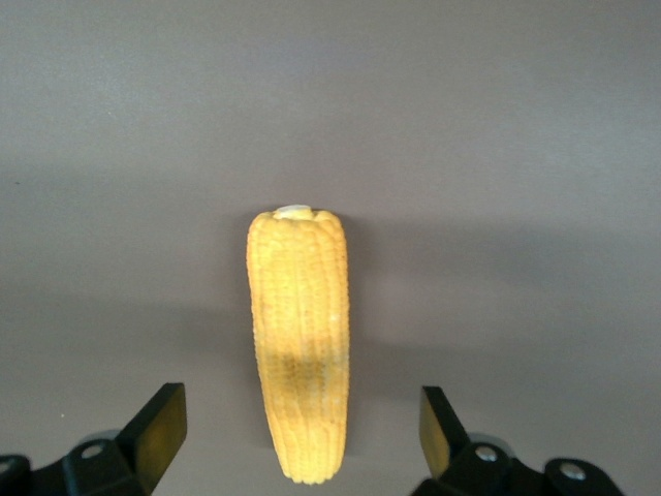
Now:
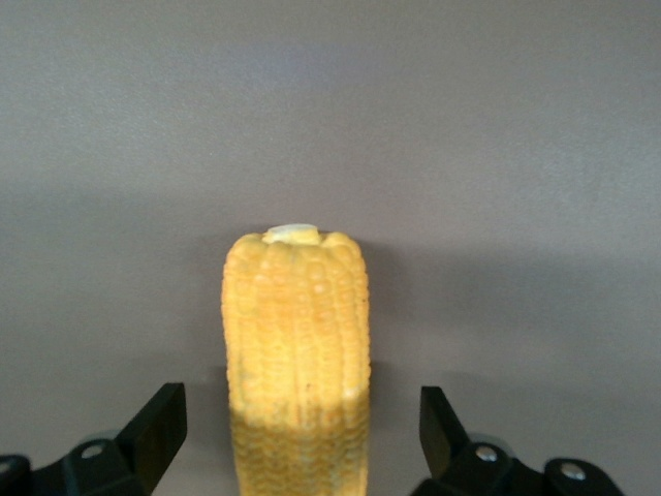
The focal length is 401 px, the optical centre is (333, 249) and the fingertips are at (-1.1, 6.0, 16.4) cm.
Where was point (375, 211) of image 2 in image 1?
[353, 193]
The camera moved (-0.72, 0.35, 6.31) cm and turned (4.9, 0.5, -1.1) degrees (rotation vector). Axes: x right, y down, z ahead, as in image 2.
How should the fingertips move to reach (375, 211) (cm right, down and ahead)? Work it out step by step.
Match in image 1: (353, 193)
Lens distortion: small
Without the rotation = (353, 193) rotated by (-4.9, -0.5, 1.1) degrees = (350, 228)
Shift in x = 350 - 375 = -25 px
Pixels from centre = 350 - 333 = 17 px
Depth = (focal length × move right - pixels from centre × move ahead) / shift = (401 × (-0.72) - 17 × 6.31) / (-25) = (-288.72 - 107.27) / (-25) = -395.99 / (-25) = 15.8 cm
Right of the camera = (x - centre x) × depth / focal length = (375 - 333) × 15.8 / 401 = 1.7 cm
Down from the camera = (y - centre y) × depth / focal length = (211 - 249) × 15.8 / 401 = -1.5 cm
From the fingertips = (right, down, depth) - fingertips = (1.7, -1.5, 15.8) - (-1.1, 6.0, 16.4) = (2.8, -7.5, -0.6) cm
If I closed now, would that point be between the fingertips? no
